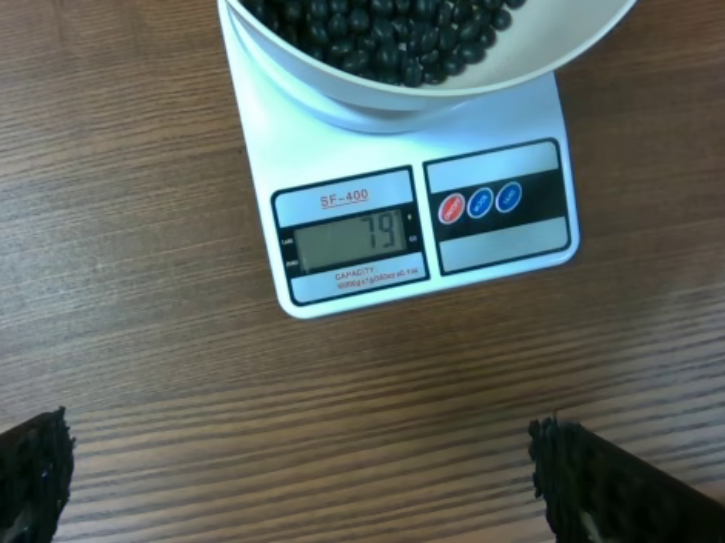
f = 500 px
the bowl located at (577,51) separation from fingertips ... 5.6 in.
required lateral move for the scale located at (497,254) ... Right.
TCP approach offset of the scale located at (497,254) ... 5.9 in.
